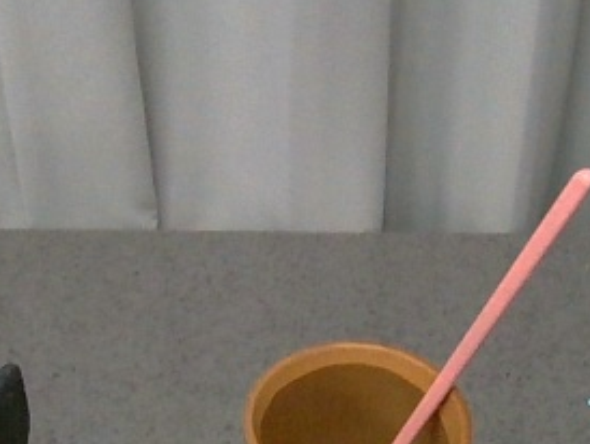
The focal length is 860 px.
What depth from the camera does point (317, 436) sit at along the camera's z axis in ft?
1.166

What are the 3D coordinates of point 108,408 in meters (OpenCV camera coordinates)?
(-0.107, 0.107, 0.494)

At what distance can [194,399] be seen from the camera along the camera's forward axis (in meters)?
0.500

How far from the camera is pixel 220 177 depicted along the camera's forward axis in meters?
0.646

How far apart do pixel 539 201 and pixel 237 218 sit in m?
0.235

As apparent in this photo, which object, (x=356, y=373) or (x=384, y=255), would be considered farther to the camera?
(x=384, y=255)

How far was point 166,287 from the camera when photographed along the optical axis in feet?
1.939

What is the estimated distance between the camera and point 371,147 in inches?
24.74

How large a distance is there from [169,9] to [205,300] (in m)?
0.201

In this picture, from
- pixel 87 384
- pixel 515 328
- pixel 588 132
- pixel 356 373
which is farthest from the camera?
pixel 588 132

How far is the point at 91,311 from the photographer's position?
1.867ft

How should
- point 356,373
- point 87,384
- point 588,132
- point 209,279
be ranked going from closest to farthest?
point 356,373 < point 87,384 < point 209,279 < point 588,132

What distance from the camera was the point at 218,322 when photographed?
1.836ft

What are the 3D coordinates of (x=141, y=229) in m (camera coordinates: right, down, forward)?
(-0.118, 0.006, 0.657)

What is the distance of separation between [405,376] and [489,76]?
32.5 centimetres

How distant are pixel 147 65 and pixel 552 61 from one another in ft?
0.942

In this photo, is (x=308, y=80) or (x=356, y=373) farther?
(x=308, y=80)

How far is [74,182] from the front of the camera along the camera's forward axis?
633 mm

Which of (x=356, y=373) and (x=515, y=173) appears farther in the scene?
(x=515, y=173)

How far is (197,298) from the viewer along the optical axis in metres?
0.579

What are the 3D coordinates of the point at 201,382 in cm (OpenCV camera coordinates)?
(-5.6, 9.5, 51.2)

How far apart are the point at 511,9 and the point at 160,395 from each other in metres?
0.338

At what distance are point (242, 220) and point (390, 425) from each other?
1.077 ft
